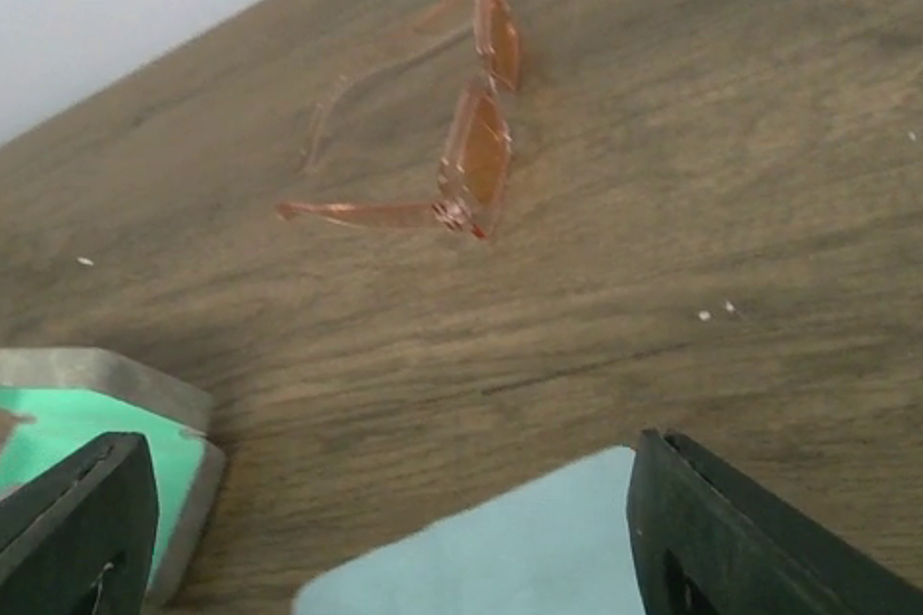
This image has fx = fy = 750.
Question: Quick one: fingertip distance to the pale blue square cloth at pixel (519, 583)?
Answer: roughly 162 millimeters

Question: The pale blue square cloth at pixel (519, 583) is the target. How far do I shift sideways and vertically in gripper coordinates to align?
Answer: 40 millimeters right; 130 millimeters down

